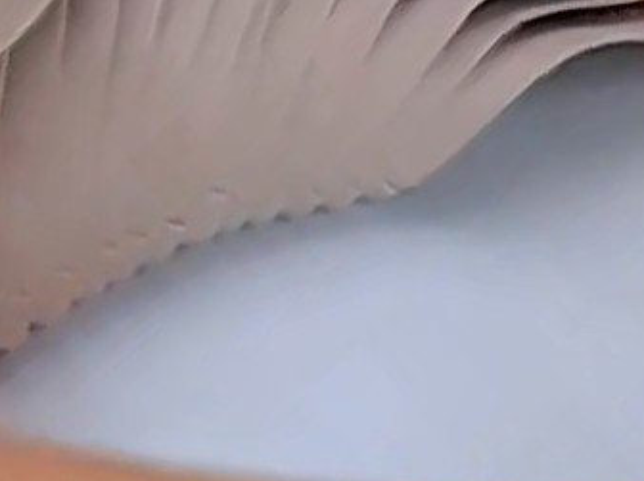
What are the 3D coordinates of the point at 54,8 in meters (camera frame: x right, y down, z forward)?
(-0.100, -0.087, 0.519)

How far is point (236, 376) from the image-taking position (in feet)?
1.933

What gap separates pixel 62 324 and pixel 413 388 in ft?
0.519

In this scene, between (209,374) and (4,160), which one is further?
(209,374)

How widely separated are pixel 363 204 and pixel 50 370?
14.9cm

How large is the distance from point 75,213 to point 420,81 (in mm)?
156

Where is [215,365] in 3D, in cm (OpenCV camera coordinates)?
(-4.5, 5.2, 58.5)

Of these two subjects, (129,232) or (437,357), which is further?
(437,357)

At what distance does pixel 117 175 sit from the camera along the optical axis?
0.525 m

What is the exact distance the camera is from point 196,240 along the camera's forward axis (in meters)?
0.568

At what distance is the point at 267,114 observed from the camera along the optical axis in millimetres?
554

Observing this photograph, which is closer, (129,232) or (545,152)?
(129,232)

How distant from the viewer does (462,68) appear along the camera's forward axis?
0.582 m

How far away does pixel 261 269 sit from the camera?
0.586 metres

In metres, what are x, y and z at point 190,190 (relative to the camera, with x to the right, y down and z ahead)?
(-0.051, -0.019, 0.541)

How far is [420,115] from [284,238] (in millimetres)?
76

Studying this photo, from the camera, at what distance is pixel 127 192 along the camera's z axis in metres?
0.524

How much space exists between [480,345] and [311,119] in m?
0.128

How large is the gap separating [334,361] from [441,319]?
0.050 metres

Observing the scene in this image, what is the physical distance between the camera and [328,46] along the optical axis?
0.567m

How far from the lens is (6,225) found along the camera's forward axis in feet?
1.650
